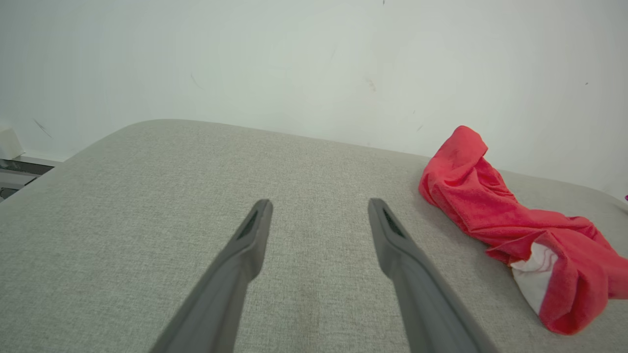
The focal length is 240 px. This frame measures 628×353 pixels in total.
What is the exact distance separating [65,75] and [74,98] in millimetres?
60

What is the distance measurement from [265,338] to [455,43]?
2.143 feet

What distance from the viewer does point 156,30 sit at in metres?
0.54

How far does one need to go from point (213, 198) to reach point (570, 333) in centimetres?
33.1

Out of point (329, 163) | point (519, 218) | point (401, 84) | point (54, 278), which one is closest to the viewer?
point (54, 278)

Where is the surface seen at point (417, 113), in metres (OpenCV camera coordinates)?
(0.267, -0.142, 0.627)

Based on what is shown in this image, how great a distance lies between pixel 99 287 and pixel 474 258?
316mm

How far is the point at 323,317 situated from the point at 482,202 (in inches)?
7.11

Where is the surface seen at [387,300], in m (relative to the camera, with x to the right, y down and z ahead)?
(0.056, 0.103, 0.185)

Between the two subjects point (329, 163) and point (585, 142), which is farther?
point (585, 142)

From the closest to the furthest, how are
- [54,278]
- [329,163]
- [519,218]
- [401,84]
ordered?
1. [54,278]
2. [519,218]
3. [329,163]
4. [401,84]

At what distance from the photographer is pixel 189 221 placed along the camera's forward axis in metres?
0.22

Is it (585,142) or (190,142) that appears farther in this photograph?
(585,142)

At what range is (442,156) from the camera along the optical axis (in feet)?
1.00

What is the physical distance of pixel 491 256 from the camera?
237 millimetres

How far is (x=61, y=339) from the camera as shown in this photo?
13.5 centimetres

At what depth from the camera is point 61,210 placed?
21.5 cm

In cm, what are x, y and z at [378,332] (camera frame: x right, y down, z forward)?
(4.5, 11.6, 16.7)

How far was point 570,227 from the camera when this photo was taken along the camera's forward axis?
0.22 meters

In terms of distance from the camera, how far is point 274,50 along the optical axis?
0.55 m

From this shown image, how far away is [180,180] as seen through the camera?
0.881ft

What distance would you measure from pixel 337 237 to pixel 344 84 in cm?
45.2

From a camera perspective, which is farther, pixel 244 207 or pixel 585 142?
pixel 585 142
